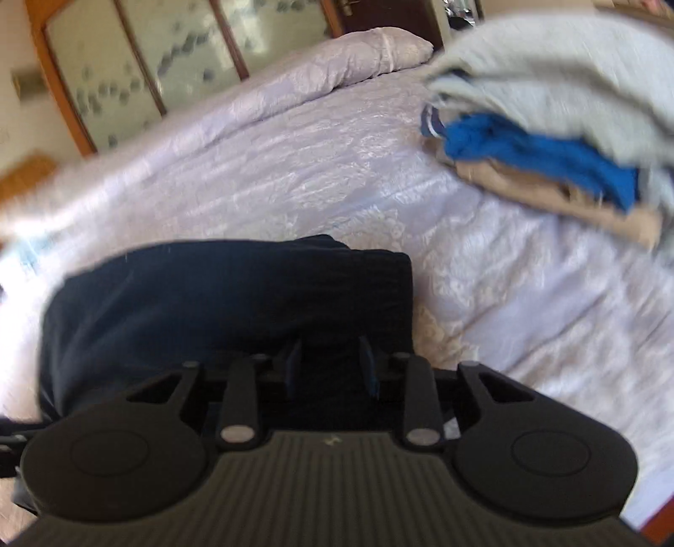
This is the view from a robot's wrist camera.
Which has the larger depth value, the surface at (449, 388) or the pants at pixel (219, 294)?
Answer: The pants at pixel (219, 294) is the farther one.
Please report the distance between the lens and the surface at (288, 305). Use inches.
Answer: The depth is 5.5 inches.
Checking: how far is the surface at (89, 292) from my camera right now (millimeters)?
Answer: I'd estimate 182 millimeters.
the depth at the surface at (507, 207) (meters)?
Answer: I'd estimate 0.221 meters.
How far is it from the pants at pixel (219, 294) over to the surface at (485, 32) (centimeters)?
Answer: Around 30.5 centimeters.
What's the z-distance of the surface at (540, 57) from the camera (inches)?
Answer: Depth: 5.1 inches.
